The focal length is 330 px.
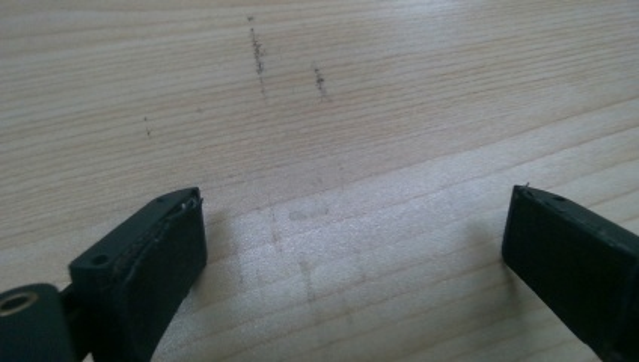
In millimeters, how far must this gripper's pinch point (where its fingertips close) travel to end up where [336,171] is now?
12

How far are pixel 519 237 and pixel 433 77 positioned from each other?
0.225 ft

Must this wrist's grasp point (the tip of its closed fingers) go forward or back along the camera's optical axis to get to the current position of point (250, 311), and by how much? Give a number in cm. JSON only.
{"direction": "back", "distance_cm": 2.0}

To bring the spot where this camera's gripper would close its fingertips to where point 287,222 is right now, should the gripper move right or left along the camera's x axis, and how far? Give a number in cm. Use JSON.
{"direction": "left", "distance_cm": 2.0}

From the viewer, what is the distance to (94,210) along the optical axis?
0.344 ft

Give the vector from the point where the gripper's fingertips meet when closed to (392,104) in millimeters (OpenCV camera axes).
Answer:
(17, -35, 6)

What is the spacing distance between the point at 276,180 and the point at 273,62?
49mm

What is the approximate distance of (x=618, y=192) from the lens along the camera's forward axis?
10.7 centimetres

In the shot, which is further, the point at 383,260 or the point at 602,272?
the point at 383,260

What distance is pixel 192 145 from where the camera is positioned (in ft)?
0.372

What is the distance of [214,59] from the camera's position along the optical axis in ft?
0.417

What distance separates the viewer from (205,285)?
0.316 ft

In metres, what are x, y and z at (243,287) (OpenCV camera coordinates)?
(-0.023, 0.031, 0.096)

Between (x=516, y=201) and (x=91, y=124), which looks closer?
(x=516, y=201)

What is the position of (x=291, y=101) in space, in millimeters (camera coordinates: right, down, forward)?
(-10, -29, 120)

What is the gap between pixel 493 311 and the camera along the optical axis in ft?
0.307

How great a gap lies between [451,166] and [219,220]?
0.079m

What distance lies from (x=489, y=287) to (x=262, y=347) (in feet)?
0.222

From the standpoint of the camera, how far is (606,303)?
6.1cm

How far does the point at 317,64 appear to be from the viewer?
126 millimetres

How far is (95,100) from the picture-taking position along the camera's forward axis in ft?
0.395

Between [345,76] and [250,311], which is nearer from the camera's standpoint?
[250,311]

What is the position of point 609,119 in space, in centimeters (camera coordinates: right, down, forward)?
(10.5, -2.2, 11.7)

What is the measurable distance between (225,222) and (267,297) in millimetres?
27

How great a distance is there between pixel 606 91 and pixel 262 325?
0.147 meters

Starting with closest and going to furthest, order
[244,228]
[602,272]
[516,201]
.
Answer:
1. [602,272]
2. [516,201]
3. [244,228]

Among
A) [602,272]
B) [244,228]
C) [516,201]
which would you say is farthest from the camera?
[244,228]
